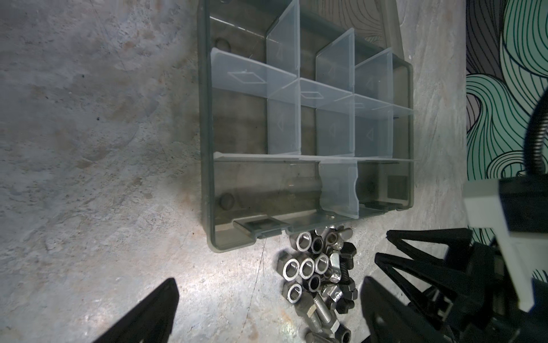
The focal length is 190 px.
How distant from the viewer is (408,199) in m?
0.288

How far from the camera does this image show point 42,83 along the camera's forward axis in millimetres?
128

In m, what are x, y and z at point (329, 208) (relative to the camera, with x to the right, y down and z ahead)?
(0.074, 0.038, 0.238)

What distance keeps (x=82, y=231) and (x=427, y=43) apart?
627mm

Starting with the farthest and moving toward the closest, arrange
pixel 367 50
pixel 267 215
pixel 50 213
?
pixel 367 50 → pixel 267 215 → pixel 50 213

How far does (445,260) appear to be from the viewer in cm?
21.4

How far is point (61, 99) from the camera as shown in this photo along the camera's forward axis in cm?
13.3

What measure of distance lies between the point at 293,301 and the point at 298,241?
62 mm

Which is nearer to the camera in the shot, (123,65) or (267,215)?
(123,65)

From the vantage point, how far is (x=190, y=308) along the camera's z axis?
176 mm

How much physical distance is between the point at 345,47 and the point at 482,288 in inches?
9.53

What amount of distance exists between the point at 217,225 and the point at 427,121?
1.574 ft

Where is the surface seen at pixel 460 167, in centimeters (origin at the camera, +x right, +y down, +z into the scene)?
(51.5, -2.4, 51.8)

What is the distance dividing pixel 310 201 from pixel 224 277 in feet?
0.417

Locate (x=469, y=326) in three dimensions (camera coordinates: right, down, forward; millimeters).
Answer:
(163, 114, 156)

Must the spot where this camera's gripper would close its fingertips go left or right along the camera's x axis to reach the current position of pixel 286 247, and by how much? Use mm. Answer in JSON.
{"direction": "right", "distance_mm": 21}

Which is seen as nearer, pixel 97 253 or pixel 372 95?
pixel 97 253

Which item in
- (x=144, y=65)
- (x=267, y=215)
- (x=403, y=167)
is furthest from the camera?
(x=403, y=167)

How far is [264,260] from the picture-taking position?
8.45 inches

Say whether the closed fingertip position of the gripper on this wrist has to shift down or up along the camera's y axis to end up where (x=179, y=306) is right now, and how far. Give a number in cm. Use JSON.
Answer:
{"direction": "down", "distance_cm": 5.7}

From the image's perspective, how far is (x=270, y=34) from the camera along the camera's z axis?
0.660 ft

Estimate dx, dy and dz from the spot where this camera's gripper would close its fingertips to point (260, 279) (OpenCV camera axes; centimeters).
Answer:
(-1.0, 5.5, 11.8)

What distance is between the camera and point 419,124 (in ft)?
1.305

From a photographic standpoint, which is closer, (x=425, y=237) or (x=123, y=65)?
(x=123, y=65)

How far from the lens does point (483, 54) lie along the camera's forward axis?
54.5 cm

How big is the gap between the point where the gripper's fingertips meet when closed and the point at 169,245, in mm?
113

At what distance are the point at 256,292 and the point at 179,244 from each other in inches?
3.85
